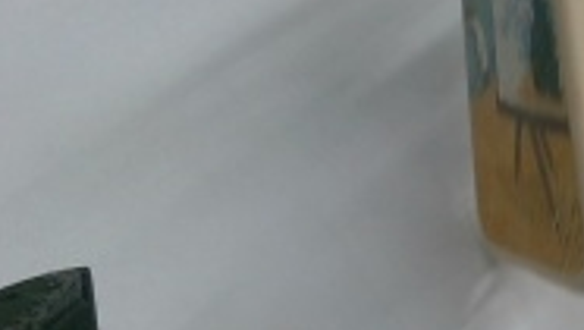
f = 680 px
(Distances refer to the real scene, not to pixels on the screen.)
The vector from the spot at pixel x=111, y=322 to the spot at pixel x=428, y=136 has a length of 128 mm.
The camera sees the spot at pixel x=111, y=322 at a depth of 203 mm.
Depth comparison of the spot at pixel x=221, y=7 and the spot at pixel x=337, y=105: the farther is the spot at pixel x=221, y=7.
